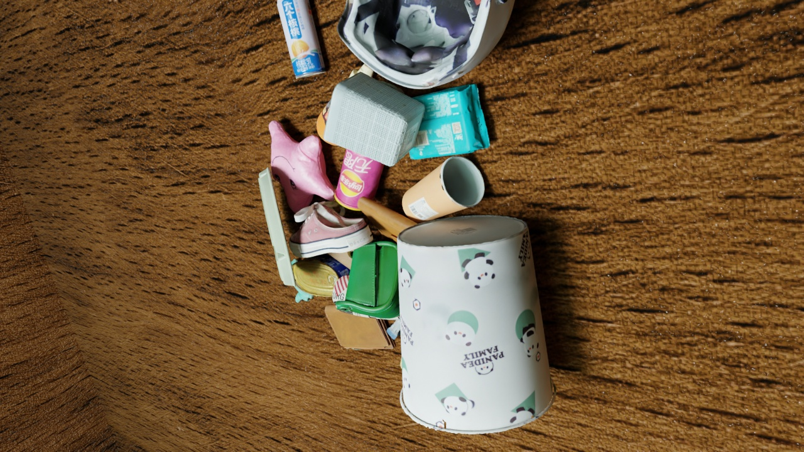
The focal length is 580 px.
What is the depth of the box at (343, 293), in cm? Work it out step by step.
Endpoints: (333, 283), (397, 318)
True size: about 13.0 cm
Size in the image = sqrt((397 - 333)^2 + (318 - 283)^2) = 73 px
Distance from the camera = focal length * true size / size in the image = 580 * 13.0 / 73 = 103.3 cm
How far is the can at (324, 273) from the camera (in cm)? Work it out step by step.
Endpoints: (292, 271), (349, 271)
True size: about 11.3 cm
Size in the image = 349 - 292 = 57 px
Distance from the camera = focal length * true size / size in the image = 580 * 11.3 / 57 = 115.0 cm
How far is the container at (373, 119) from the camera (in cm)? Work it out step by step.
Endpoints: (329, 101), (416, 136)
True size: about 13.3 cm
Size in the image = sqrt((416 - 329)^2 + (136 - 101)^2) = 94 px
Distance from the camera = focal length * true size / size in the image = 580 * 13.3 / 94 = 82.1 cm
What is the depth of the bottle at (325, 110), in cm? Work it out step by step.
Endpoints: (364, 64), (325, 142)
True size: about 14.3 cm
Size in the image = sqrt((364 - 325)^2 + (142 - 64)^2) = 87 px
Distance from the camera = focal length * true size / size in the image = 580 * 14.3 / 87 = 95.3 cm
